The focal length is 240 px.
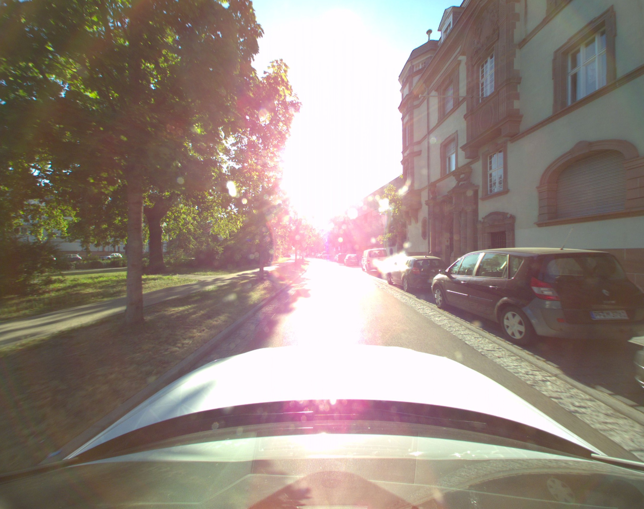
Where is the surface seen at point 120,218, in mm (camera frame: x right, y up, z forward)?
(-7898, 1301, 9234)

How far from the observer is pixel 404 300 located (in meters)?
7.94

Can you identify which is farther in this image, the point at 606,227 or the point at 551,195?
the point at 551,195

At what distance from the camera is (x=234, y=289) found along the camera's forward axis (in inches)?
366

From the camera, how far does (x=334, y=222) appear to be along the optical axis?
70.8 meters

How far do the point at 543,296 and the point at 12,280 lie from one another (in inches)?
450

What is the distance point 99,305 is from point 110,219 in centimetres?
457

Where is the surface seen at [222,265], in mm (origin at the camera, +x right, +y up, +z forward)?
(-8867, -1011, 20613)

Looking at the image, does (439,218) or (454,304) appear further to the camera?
(439,218)

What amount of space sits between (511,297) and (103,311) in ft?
28.3

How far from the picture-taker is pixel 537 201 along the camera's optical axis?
10314 millimetres

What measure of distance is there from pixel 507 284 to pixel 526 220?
352 inches

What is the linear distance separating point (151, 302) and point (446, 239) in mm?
17017

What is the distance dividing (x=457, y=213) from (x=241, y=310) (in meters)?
13.7

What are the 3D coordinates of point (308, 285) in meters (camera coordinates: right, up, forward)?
(-0.83, -1.53, 11.36)

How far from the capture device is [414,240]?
21.7m

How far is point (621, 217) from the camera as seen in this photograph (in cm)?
758

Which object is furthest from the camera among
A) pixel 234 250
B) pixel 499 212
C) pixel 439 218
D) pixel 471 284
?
pixel 234 250

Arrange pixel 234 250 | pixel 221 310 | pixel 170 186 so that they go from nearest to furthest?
1. pixel 170 186
2. pixel 221 310
3. pixel 234 250

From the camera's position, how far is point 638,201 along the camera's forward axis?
7148 mm

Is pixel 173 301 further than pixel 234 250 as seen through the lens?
No

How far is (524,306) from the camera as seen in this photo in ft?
12.7

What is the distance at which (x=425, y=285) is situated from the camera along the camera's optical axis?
903 cm
